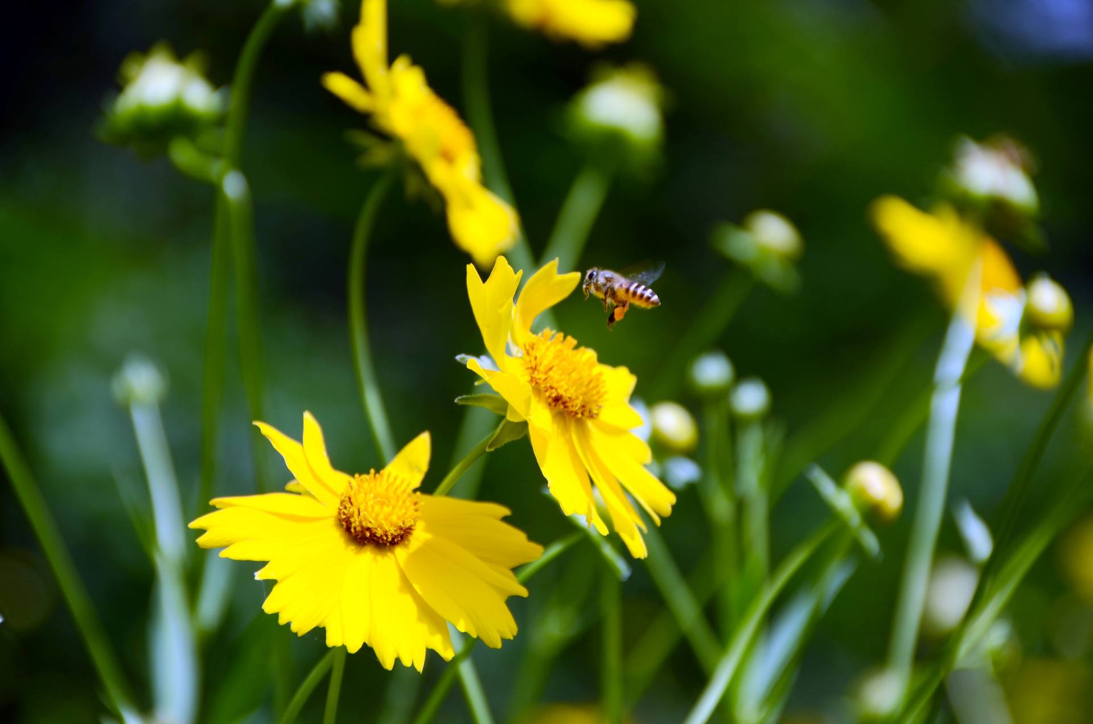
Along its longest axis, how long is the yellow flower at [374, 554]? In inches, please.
Roughly 1.6 inches.
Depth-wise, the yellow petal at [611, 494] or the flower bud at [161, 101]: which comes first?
The yellow petal.
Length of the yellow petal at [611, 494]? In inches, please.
Roughly 0.8 inches.
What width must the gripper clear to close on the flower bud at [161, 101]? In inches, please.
Roughly 0.7 inches.
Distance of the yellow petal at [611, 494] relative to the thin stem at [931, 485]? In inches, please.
Roughly 3.3 inches.
